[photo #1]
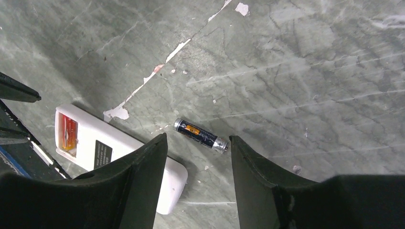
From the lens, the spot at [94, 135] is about 17.3 centimeters away.
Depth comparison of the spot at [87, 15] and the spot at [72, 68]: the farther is the spot at [72, 68].
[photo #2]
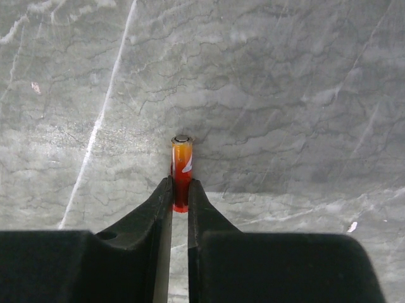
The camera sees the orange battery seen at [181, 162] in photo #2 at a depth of 13.5 centimeters.
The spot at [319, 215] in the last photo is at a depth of 16.0 centimeters.
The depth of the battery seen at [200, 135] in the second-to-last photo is 15.0 centimeters.
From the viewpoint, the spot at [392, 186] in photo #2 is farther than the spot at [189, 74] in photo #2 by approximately 2.4 centimeters.
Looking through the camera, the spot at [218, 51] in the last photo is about 12.1 centimeters away.
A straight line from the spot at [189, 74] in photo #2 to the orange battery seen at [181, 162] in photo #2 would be 4.2 centimeters long.
